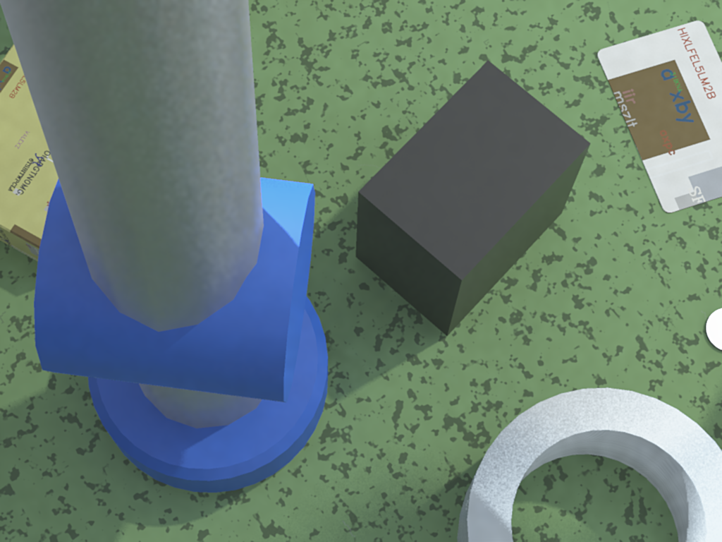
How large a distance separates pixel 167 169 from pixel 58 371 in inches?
5.54

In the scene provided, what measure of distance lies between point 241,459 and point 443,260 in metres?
0.11

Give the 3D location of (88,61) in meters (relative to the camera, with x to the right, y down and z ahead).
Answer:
(-0.060, -0.046, 0.322)

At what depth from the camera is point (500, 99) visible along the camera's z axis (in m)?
0.59

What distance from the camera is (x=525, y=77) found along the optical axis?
0.68 meters

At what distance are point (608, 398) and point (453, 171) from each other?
0.11 metres

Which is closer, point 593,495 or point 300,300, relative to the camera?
point 300,300

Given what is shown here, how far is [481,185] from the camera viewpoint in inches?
22.67

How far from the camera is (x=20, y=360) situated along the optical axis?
63.0cm

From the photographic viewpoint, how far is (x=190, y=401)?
1.782 feet

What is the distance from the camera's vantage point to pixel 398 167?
1.895 ft

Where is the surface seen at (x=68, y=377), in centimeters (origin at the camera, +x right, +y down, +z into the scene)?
(-12.6, 4.6, 62.8)

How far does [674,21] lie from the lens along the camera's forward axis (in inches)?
27.10

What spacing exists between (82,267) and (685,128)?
0.32 metres

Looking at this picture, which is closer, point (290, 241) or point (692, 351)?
point (290, 241)

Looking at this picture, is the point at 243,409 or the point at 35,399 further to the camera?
the point at 35,399

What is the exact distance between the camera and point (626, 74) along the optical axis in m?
0.68
